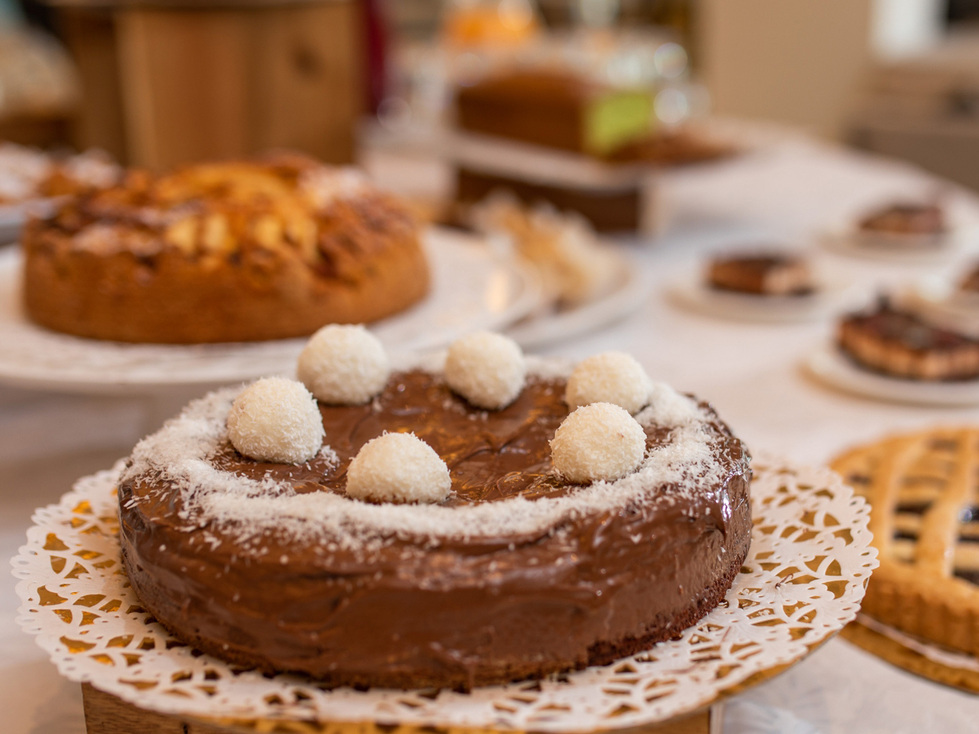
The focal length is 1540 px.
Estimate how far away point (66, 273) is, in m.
0.922
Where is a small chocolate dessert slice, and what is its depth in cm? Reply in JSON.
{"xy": [913, 346], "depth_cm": 104.4}
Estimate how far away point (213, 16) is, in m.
1.209
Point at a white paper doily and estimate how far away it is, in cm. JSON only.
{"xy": [618, 694], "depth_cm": 64.8}
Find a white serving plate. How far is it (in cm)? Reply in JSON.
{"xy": [924, 391], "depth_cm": 103.2}
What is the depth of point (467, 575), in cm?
65.0
